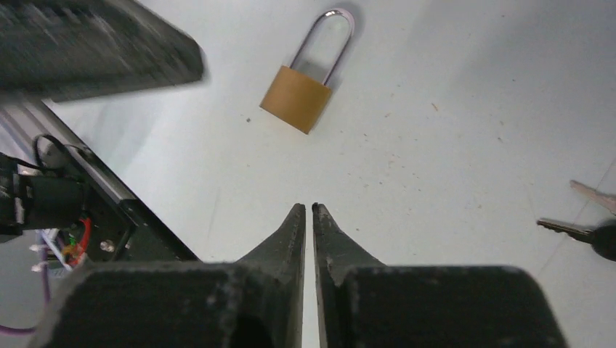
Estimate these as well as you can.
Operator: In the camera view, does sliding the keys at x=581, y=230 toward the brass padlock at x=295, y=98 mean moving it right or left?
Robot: Left
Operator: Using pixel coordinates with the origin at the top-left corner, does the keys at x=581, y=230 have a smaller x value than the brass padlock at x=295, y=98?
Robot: No
